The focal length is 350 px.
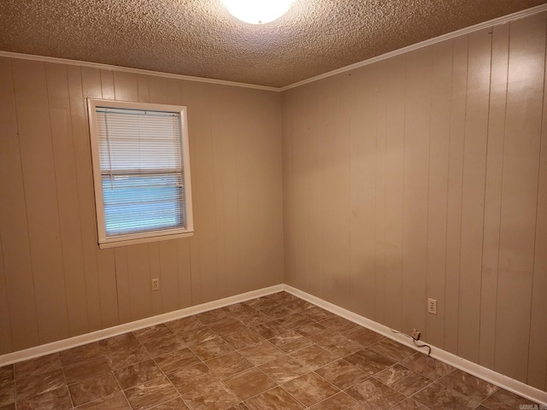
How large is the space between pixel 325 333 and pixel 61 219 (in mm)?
2437

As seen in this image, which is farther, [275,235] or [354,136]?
[275,235]

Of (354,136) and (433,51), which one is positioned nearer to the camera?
(433,51)

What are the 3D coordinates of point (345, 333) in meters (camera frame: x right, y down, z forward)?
(0.64, 1.13, 3.11)

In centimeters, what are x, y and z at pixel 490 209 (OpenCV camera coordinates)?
(143, 3, 232)

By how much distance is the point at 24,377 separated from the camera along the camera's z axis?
2.54 meters

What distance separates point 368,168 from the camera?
3086 millimetres

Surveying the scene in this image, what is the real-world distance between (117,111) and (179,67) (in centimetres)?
67

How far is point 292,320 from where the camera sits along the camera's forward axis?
3.42m

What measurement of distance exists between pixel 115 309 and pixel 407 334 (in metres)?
2.54

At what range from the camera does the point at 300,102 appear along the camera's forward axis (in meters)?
3.78

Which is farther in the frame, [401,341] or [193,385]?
[401,341]

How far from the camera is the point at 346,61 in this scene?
303cm

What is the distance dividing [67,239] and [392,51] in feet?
10.0

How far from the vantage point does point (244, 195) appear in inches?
153

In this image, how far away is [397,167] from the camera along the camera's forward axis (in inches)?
112

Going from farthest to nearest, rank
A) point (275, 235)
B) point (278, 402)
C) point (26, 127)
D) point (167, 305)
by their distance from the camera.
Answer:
point (275, 235), point (167, 305), point (26, 127), point (278, 402)

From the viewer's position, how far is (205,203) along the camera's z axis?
11.9 feet

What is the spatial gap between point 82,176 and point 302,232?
2.23m

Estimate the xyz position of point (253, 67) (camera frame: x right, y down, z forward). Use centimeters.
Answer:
(-18, -124, 316)

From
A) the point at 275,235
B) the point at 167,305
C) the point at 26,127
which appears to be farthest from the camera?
the point at 275,235

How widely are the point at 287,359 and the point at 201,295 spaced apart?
1.29m

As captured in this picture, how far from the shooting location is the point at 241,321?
3.41 metres
